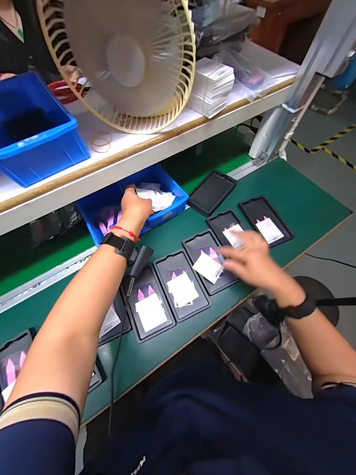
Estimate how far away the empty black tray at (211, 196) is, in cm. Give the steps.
Edge pixels: (226, 174), (195, 210)
Real span ≈ 14.9 cm
Apparent span = √((226 − 195)² + (210 − 174)²) = 48 px
Focal length ≈ 170 px
Distance from the camera = focal length × real span ÷ apparent span = 170 × 14.9 ÷ 48 = 52.8 cm
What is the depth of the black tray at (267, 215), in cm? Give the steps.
Edge pixels: (249, 199), (281, 243)
Real span ≈ 16.5 cm
Apparent span = √((281 − 249)² + (243 − 199)²) = 54 px
Distance from the camera = focal length × real span ÷ apparent span = 170 × 16.5 ÷ 54 = 51.9 cm
